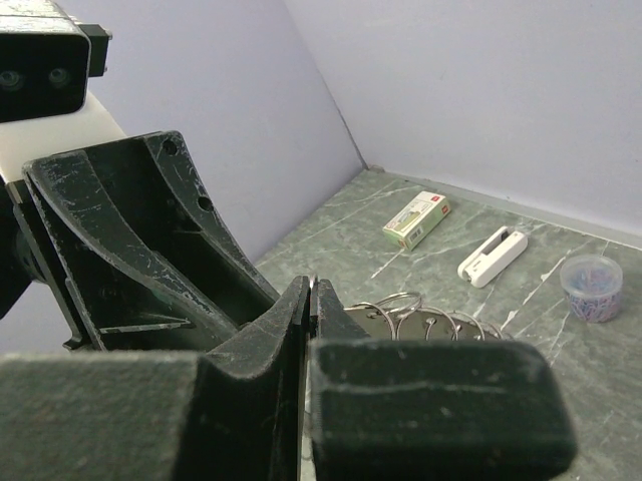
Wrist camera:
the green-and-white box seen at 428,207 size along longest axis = 11.4 centimetres
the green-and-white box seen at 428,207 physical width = 6.0 centimetres
